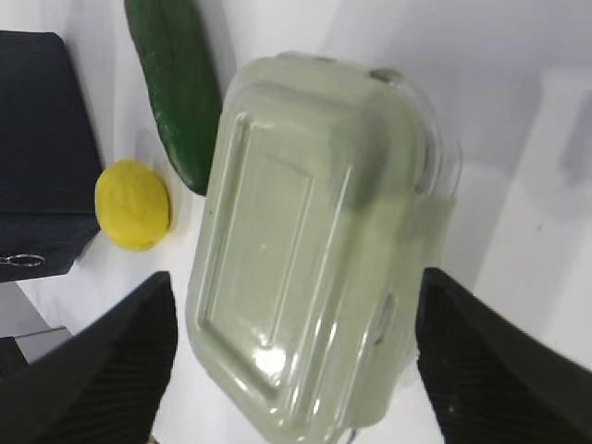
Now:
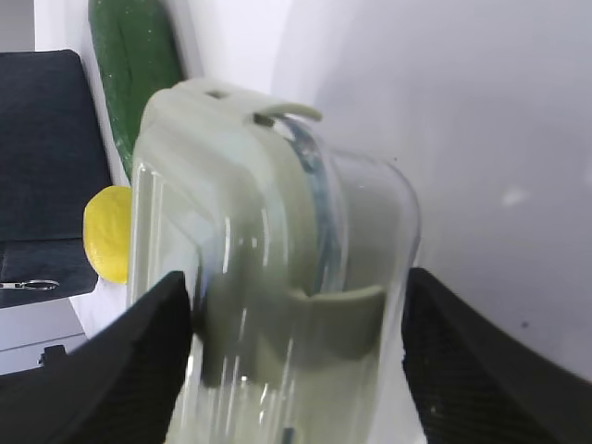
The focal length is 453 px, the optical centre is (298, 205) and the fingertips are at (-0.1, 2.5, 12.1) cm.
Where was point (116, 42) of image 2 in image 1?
[158, 23]
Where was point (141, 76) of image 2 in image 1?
[183, 55]
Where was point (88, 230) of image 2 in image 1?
[102, 199]
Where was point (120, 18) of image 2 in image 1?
[162, 3]
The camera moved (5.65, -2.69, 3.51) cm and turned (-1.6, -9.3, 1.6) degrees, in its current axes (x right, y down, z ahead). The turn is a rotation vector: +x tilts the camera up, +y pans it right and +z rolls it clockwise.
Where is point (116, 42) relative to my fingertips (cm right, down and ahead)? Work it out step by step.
Same point in image 1: (158, 23)
Lens distortion: small
Corrected for the turn = (158, 23) rotated by (1.6, 9.3, -1.6) degrees = (229, 18)
Disparity in x = 229 - 116 = 113 px
Pixels from centre = 229 - 298 = -69 px
Depth = (focal length * move right - pixels from centre * move ahead) / disparity = (453 * 5.65 - (-69) * 3.51) / 113 = (2559.45 - (-242.19)) / 113 = 2801.64 / 113 = 24.8 cm
Right of the camera = (x - centre x) * depth / focal length = (116 - 298) * 24.8 / 453 = -10.0 cm
Down from the camera = (y - centre y) * depth / focal length = (42 - 205) * 24.8 / 453 = -8.9 cm
From the fingertips = (right, down, depth) - fingertips = (-10.0, -8.9, 24.8) - (-0.1, 2.5, 12.1) = (-9.9, -11.4, 12.7) cm
Between the fingers? no
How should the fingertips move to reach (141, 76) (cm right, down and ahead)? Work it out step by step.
Same point in image 1: (183, 55)
Lens distortion: small
Corrected for the turn = (183, 55) rotated by (1.6, 9.3, -1.6) degrees = (254, 47)
Disparity in x = 254 - 141 = 113 px
Pixels from centre = 254 - 298 = -44 px
Depth = (focal length * move right - pixels from centre * move ahead) / disparity = (453 * 5.65 - (-44) * 3.51) / 113 = (2559.45 - (-154.44)) / 113 = 2713.89 / 113 = 24.0 cm
Right of the camera = (x - centre x) * depth / focal length = (141 - 298) * 24.0 / 453 = -8.3 cm
Down from the camera = (y - centre y) * depth / focal length = (76 - 205) * 24.0 / 453 = -6.8 cm
From the fingertips = (right, down, depth) - fingertips = (-8.3, -6.8, 24.0) - (-0.1, 2.5, 12.1) = (-8.2, -9.3, 11.9) cm
Between the fingers? no
